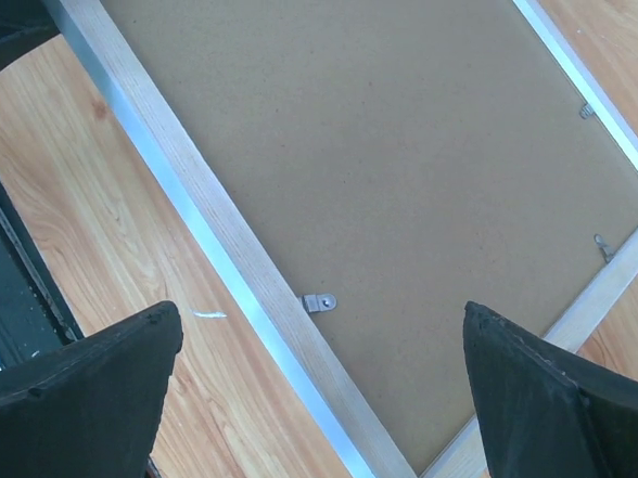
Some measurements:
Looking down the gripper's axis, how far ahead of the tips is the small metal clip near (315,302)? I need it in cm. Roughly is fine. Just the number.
3
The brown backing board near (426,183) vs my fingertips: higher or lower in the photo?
higher
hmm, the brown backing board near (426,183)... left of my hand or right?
right
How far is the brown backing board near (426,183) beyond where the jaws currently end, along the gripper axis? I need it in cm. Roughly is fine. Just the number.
11
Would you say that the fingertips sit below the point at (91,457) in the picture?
no
